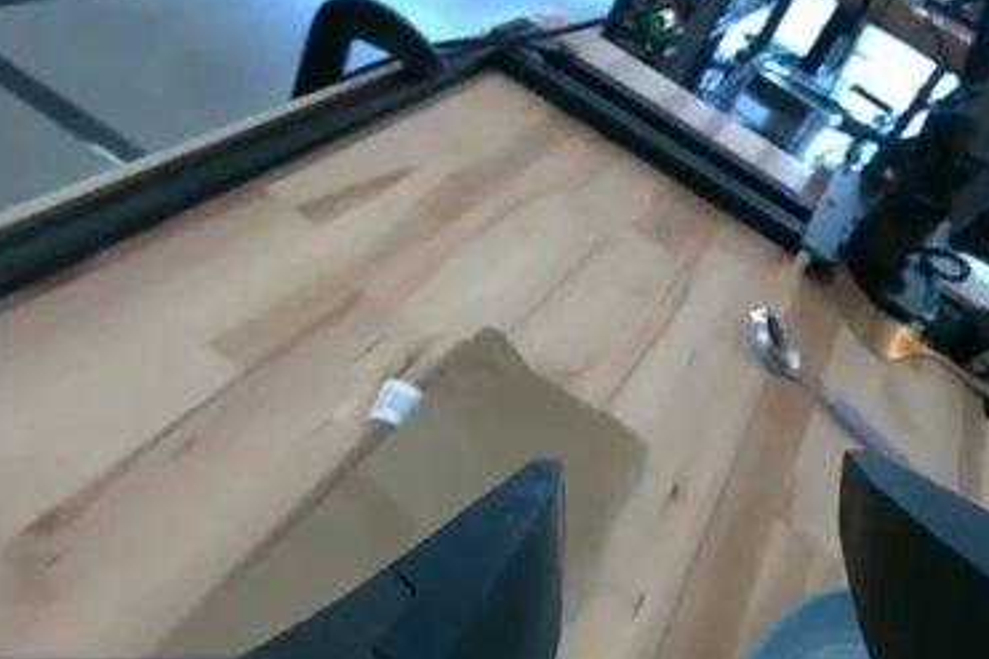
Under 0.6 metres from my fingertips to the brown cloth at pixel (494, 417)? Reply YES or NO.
YES.
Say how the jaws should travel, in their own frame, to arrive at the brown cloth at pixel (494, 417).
0.072 metres left; 0.123 metres down; 0.289 metres forward.
